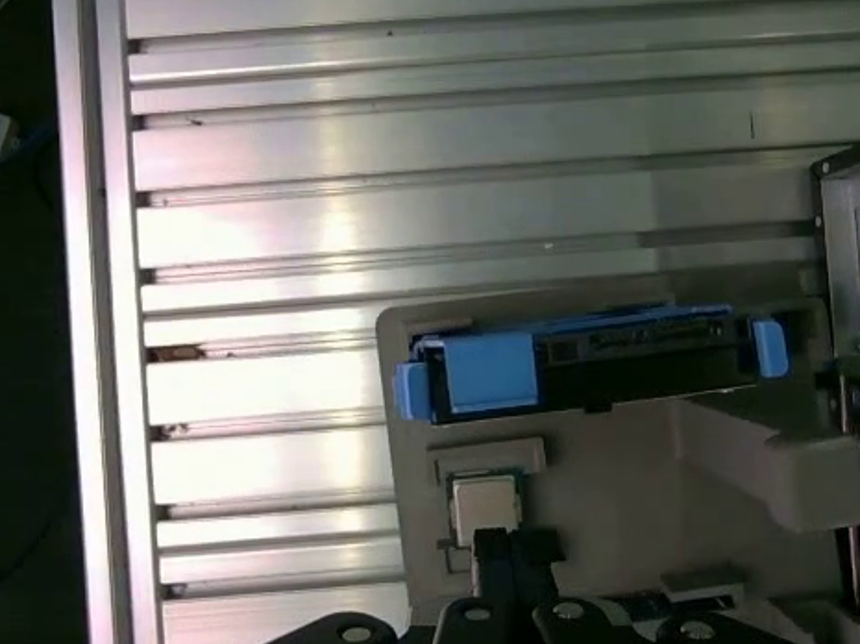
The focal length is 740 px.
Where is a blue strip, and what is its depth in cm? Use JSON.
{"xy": [770, 335], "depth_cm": 21.4}
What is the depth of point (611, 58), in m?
0.385
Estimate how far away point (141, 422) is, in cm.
37.1
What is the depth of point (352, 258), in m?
0.378
